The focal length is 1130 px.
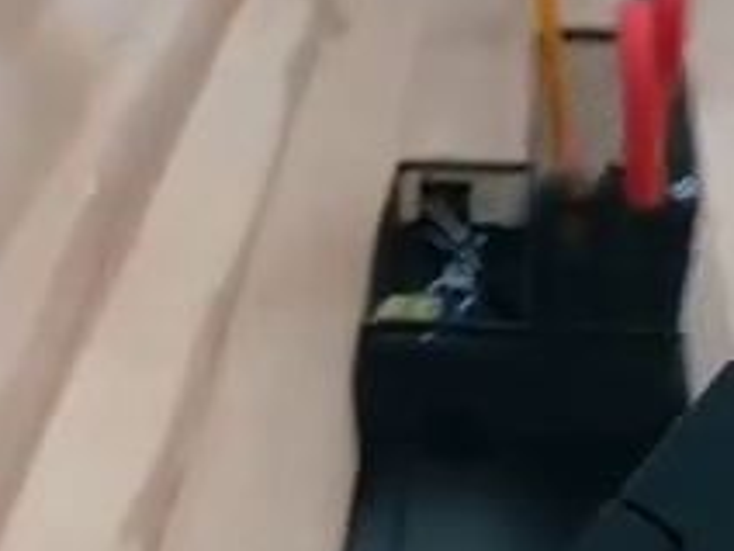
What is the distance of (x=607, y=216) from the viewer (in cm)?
32.8

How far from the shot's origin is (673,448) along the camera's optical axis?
81mm

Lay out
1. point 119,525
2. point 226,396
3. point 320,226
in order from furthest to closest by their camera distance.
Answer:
1. point 320,226
2. point 226,396
3. point 119,525

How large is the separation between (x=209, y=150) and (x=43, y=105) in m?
0.081

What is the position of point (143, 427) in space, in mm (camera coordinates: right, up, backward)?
(-69, -49, -400)

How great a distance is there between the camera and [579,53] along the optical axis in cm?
38.9

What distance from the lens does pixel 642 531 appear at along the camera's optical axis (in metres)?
0.068

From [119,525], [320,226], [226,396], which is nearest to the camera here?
[119,525]

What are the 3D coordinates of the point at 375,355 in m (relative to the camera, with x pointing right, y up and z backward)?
(0.005, -0.025, -0.365)

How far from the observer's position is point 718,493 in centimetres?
7.2

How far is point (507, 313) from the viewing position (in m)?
0.386

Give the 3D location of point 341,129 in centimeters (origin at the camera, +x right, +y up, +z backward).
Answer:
(-0.9, 6.6, -51.9)

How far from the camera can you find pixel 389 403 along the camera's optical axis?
372 millimetres

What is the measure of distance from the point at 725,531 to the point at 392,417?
310mm

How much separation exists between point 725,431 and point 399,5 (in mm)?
542

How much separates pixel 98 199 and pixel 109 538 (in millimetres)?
167

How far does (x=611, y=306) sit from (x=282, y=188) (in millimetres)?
183

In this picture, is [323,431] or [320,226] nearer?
[323,431]

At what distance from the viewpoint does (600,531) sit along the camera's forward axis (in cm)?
6.9

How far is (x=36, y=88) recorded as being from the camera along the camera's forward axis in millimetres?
552

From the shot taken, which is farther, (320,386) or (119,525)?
(320,386)

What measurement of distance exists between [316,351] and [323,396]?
2.1cm

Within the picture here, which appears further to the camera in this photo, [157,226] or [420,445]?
[157,226]
